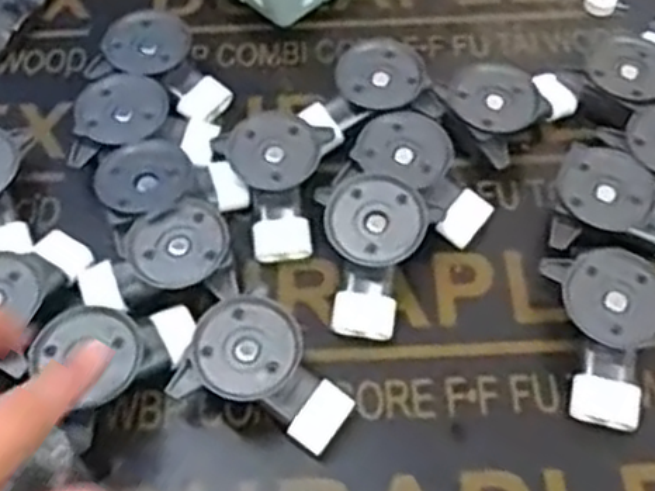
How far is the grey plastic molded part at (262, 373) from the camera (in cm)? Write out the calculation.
Edges: (190, 340), (355, 408)
Actual size ≈ 7.2 cm
Size in the image = sqrt((355 - 190)^2 + (408 - 340)^2) = 178 px
Focal length ≈ 920 px
Distance = focal length * actual size / size in the image = 920 * 7.2 / 178 = 37.2 cm
